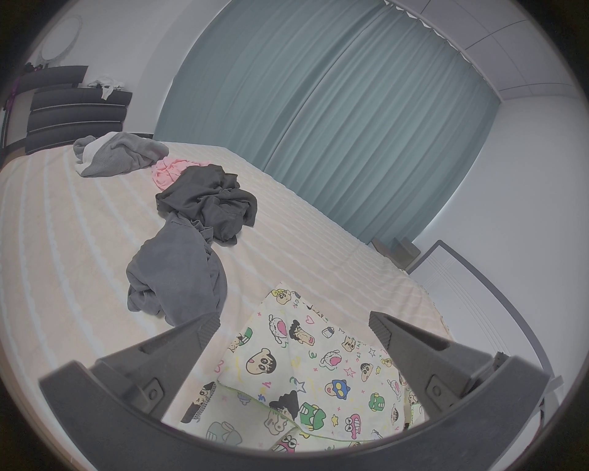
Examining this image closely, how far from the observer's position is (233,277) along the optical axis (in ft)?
1.014

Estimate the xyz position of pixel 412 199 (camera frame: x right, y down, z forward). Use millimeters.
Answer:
(1165, -352, 1325)

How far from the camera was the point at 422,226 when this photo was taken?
137.1 centimetres

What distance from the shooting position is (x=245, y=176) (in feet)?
2.831

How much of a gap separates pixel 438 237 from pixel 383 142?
98.6 centimetres

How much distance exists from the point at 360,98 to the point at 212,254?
5.306 ft

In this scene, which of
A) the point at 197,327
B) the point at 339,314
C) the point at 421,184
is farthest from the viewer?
the point at 421,184

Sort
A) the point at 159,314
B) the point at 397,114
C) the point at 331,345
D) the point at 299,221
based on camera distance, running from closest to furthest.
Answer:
the point at 159,314
the point at 331,345
the point at 299,221
the point at 397,114

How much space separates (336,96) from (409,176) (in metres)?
0.977

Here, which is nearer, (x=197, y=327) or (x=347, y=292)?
(x=197, y=327)

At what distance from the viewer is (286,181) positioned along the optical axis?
58.06 inches

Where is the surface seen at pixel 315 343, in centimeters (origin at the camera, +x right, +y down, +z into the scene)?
(4.3, 21.8, 28.0)

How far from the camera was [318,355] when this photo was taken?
0.866 feet

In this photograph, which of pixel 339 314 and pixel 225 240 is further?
pixel 339 314

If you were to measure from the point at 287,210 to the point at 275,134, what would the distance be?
0.945 meters

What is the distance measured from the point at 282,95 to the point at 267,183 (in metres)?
0.946

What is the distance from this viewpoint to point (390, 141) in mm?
1145

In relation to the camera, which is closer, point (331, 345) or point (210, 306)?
point (210, 306)

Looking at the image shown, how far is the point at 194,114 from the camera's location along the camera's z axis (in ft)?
4.364

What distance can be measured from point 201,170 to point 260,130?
1239mm

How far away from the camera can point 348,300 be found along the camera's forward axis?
47.0 centimetres

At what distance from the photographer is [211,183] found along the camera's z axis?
1.205 feet

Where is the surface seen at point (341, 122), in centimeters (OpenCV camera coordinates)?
(41.2, -98.1, 116.6)
